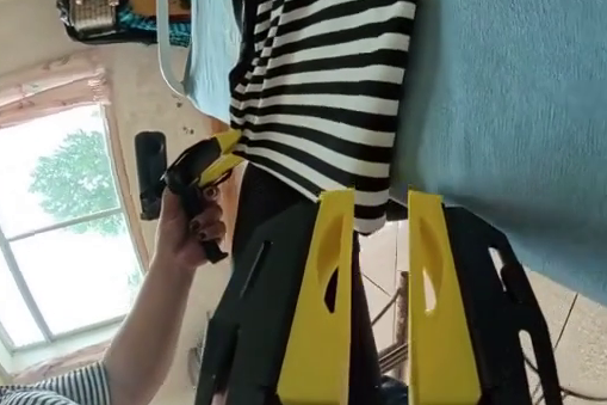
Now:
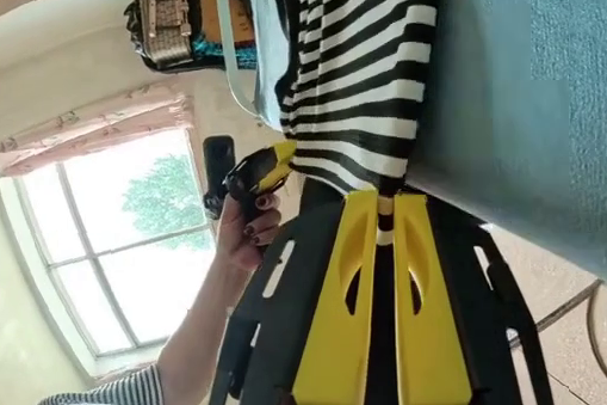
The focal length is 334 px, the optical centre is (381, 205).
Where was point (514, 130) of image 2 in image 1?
[472, 153]
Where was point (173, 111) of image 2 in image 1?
[91, 85]
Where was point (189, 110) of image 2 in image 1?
[107, 85]
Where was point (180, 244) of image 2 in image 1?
[89, 229]
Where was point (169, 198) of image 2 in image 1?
[79, 178]
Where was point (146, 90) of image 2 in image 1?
[65, 61]
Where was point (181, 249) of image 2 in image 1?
[90, 234]
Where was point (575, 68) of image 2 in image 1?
[531, 113]
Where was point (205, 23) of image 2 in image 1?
out of view
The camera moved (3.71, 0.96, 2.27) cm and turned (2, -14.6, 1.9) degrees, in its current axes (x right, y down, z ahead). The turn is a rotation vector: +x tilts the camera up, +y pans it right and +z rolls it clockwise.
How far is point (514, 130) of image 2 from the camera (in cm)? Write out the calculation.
Match in image 1: (472, 153)
Lens distortion: too large to triangulate
Depth by eye: about 15.8 cm
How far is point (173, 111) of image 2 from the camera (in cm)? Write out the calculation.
Match in image 1: (91, 85)
Lens distortion: too large to triangulate
Depth by eye: about 309.5 cm
